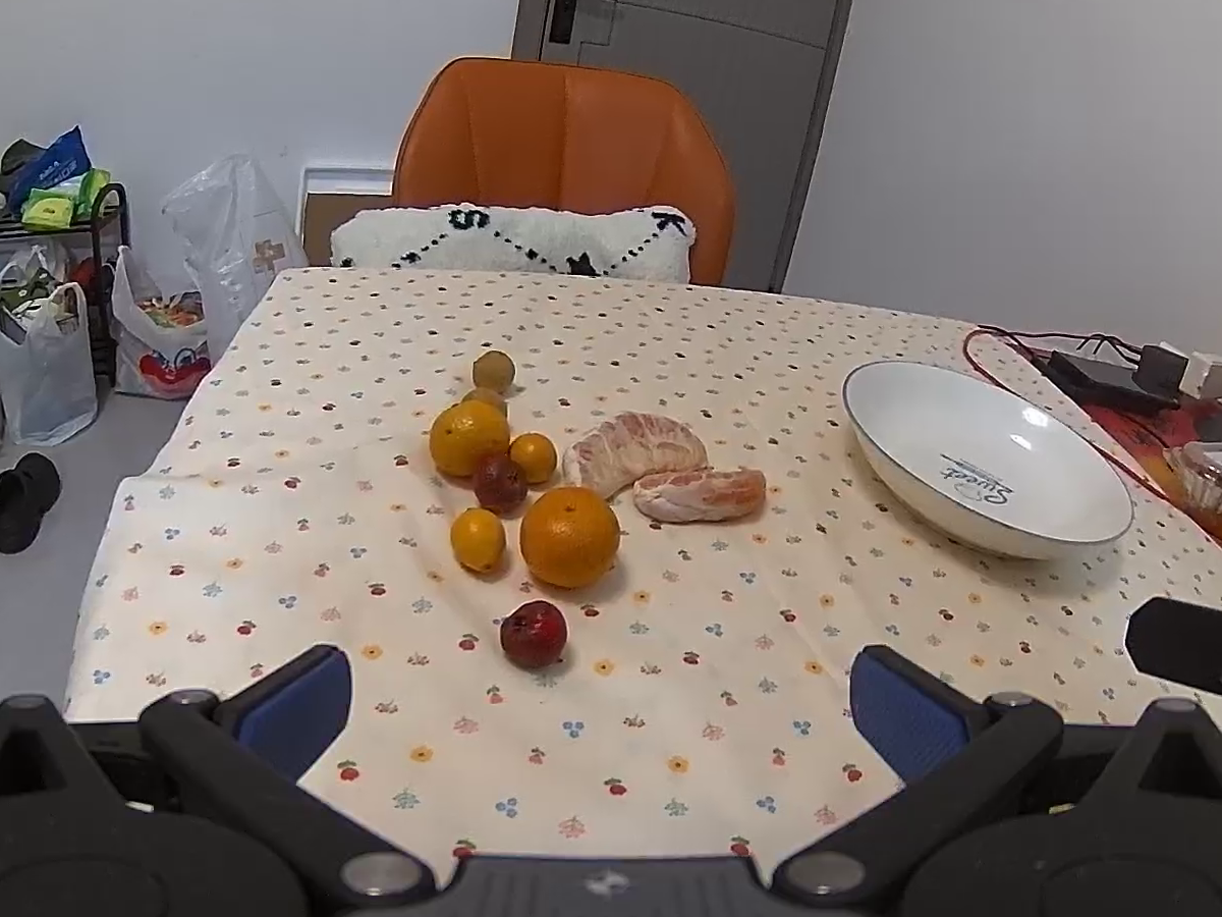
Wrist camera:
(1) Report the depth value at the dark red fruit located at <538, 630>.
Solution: Maybe 27 cm.
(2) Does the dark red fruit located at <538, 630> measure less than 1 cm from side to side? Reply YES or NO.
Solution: NO.
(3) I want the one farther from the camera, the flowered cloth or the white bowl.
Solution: The white bowl is the farther one.
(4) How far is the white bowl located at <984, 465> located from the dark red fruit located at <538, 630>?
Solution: It comes to 36 cm.
